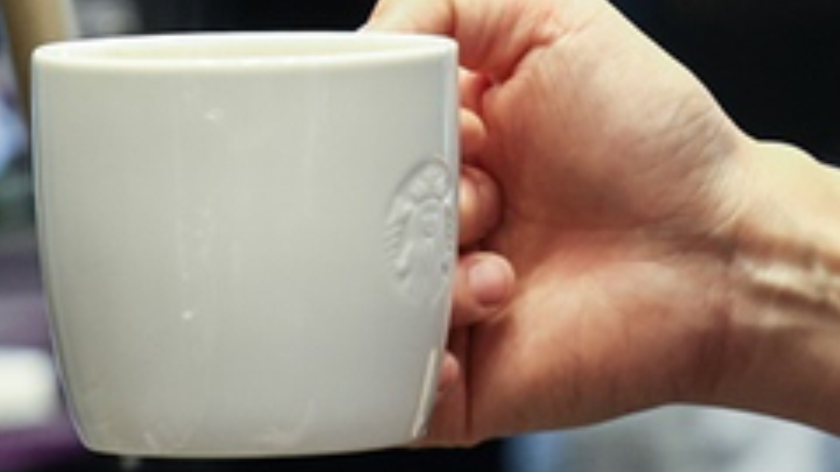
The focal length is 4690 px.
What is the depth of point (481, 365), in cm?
123.4
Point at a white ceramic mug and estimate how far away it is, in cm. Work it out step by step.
Position in the image: (246, 236)
Edges: (239, 33), (257, 452)
Apparent span = sqrt((257 - 239)^2 + (452 - 33)^2) = 419 px
True span: about 9.1 cm
Depth = focal length * true span / apparent span = 4690 * 9.1 / 419 = 101.9 cm
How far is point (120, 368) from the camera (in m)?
1.031
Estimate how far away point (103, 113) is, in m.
1.013
